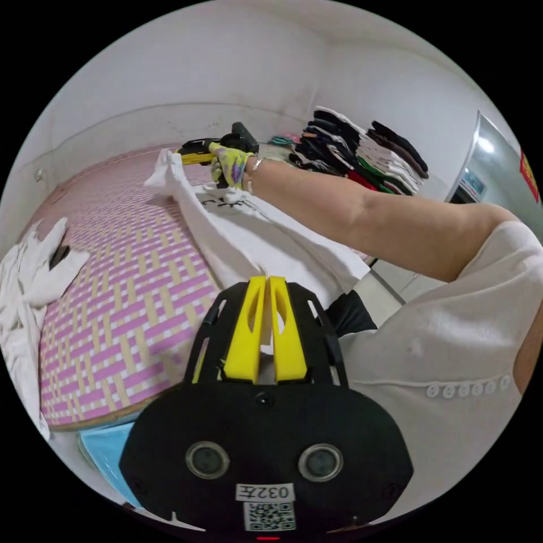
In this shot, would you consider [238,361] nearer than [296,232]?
Yes

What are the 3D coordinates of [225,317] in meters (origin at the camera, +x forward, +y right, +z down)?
(0.085, -0.027, 0.023)

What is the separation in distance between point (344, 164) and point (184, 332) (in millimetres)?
1207

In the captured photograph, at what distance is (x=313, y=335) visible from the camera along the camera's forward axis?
0.254 ft

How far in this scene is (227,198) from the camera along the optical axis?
428 mm

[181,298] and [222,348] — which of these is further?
[181,298]

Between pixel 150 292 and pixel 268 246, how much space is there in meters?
0.256

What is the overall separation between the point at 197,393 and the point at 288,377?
0.124ft

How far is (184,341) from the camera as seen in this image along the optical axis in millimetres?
196

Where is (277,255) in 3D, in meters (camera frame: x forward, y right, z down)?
(0.340, 0.007, -0.046)

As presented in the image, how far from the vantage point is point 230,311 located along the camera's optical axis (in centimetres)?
8.9

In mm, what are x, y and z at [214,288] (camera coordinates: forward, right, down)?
(251, -100, 18)

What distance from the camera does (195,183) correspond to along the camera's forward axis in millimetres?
553

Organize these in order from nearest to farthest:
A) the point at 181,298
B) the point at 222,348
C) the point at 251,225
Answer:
the point at 222,348
the point at 181,298
the point at 251,225

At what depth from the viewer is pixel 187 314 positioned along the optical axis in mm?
219

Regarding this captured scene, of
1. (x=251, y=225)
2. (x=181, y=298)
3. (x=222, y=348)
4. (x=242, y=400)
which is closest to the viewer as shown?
(x=242, y=400)

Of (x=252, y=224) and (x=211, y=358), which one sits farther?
(x=252, y=224)

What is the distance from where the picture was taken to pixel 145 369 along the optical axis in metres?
0.155

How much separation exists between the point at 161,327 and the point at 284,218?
391mm

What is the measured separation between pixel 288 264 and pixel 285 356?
268 mm

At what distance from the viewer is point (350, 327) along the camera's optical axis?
20.38 inches

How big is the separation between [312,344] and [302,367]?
13mm

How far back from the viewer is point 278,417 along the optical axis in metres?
0.041
